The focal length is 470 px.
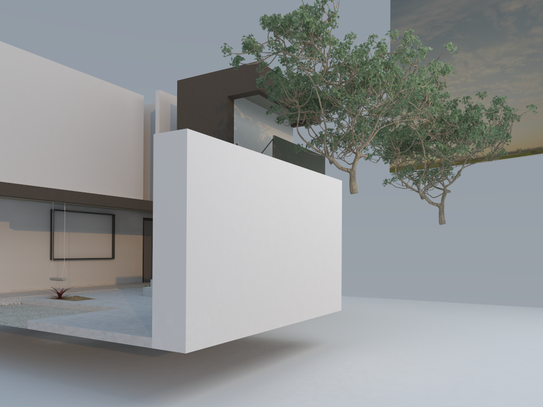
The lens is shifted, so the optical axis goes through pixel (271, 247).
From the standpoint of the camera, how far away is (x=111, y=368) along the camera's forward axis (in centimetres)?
680

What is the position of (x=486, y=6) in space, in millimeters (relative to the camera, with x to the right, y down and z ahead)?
(9024, -10125, 19648)

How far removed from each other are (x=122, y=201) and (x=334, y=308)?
6.06 metres

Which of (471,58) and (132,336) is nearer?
(132,336)

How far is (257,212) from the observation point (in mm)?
6089

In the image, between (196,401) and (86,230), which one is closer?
(196,401)

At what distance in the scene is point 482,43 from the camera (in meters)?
19.8

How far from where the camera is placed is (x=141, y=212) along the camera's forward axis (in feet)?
47.4

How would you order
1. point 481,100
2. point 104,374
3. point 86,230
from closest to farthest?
point 104,374 < point 86,230 < point 481,100

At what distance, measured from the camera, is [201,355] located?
7.62 m

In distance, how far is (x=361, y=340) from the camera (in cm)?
901

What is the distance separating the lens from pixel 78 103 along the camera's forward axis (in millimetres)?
12519

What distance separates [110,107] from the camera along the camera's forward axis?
13.4 m

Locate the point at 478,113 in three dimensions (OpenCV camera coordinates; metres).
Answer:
(6.28, -4.08, 14.19)

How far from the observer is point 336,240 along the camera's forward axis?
27.2 ft

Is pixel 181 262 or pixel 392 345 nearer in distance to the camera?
pixel 181 262

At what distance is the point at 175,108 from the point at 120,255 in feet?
15.9

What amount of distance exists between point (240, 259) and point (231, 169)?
1.09 meters

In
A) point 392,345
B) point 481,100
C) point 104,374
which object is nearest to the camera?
point 104,374

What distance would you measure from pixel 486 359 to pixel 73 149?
10.9m

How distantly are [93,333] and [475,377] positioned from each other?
16.6 feet

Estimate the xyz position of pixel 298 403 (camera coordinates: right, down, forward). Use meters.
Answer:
(0.31, 1.76, 5.29)

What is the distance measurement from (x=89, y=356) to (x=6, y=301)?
2.84 meters
